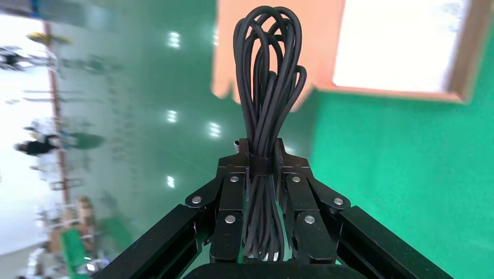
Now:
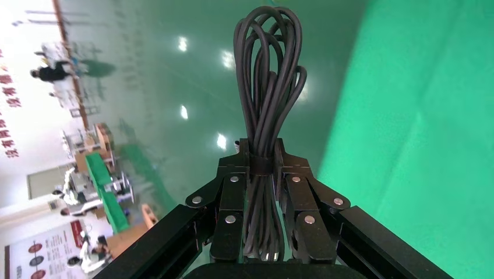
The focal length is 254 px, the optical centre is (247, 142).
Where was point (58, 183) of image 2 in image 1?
[23, 268]
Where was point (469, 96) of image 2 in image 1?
[406, 191]
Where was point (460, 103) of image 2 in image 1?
[401, 196]
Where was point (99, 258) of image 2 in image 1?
out of view
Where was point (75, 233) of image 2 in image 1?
out of view
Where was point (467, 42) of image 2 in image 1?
[395, 149]
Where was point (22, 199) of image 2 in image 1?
out of view
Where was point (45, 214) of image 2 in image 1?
out of view
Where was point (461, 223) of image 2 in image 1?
out of view
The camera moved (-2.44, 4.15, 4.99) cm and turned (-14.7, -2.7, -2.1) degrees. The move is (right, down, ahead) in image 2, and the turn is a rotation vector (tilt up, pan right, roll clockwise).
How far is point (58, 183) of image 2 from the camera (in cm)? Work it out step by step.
Match in image 1: (23, 268)
Lens distortion: small
With the camera's turn undone = (23, 268) rotated by (14.7, 2.7, 2.1) degrees = (57, 185)
Disparity in y = 185 - 183 = 2 px, too small to triangulate
Depth by eye ~ 616.3 cm
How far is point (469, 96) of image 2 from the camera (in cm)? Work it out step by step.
Match in image 1: (406, 191)
Lens distortion: small
With the camera's turn undone = (406, 191) rotated by (14.7, 2.7, 2.1) degrees = (419, 132)
Disparity in x = 419 - 469 = -50 px
Pixels from centre = 419 - 247 = 172 px
Depth = (focal length * move right - pixels from centre * move ahead) / disparity = (254 * (-2.44) - 172 * 4.99) / (-50) = (-619.76 - 858.28) / (-50) = -1478.04 / (-50) = 29.6 cm
